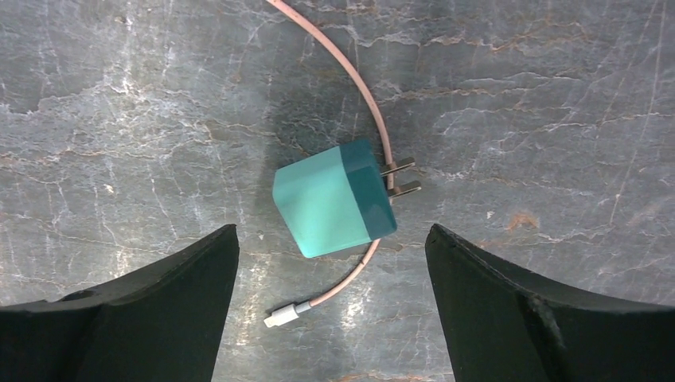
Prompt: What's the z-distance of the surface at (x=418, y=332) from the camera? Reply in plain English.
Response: Measured from the camera, the surface at (x=418, y=332) is 23.2cm away.

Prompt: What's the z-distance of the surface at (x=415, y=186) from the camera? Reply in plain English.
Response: Measured from the camera, the surface at (x=415, y=186) is 17.2cm away.

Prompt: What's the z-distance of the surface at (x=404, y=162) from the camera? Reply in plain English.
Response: Measured from the camera, the surface at (x=404, y=162) is 16.5cm away.

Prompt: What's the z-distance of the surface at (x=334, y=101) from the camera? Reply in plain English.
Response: Measured from the camera, the surface at (x=334, y=101) is 14.7cm away.

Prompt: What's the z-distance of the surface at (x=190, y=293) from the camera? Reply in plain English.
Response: Measured from the camera, the surface at (x=190, y=293) is 9.9cm away.

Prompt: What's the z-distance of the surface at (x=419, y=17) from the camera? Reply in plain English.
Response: Measured from the camera, the surface at (x=419, y=17) is 13.4cm away.

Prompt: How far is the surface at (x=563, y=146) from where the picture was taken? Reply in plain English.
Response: The surface at (x=563, y=146) has a depth from the camera of 17.0cm.

